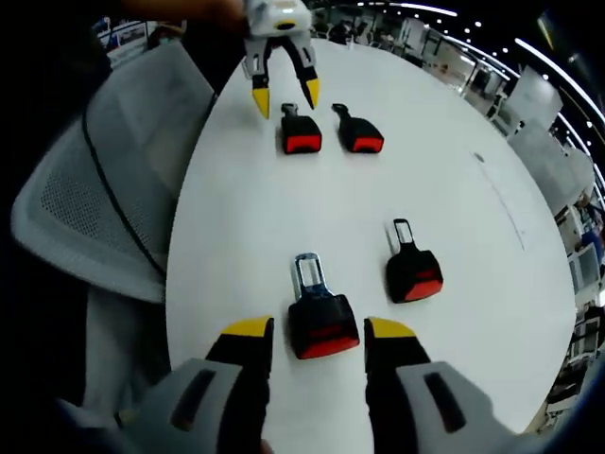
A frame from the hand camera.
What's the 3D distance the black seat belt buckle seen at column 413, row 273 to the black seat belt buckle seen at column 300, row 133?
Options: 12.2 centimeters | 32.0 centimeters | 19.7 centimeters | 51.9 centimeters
19.7 centimeters

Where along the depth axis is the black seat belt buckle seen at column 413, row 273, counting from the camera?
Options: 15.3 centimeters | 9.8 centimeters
15.3 centimeters

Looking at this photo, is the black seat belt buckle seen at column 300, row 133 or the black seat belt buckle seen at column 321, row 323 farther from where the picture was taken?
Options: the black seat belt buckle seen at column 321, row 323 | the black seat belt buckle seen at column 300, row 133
the black seat belt buckle seen at column 300, row 133

